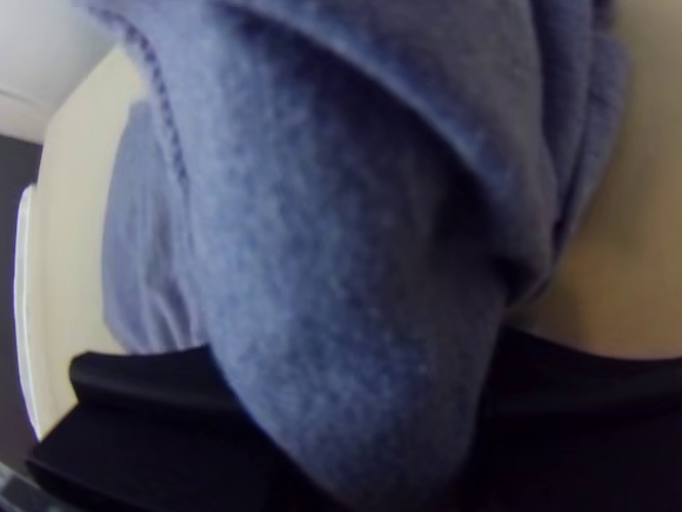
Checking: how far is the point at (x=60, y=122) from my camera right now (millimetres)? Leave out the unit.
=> 501
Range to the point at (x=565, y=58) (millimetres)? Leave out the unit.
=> 74
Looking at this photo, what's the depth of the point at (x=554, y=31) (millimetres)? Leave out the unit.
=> 73
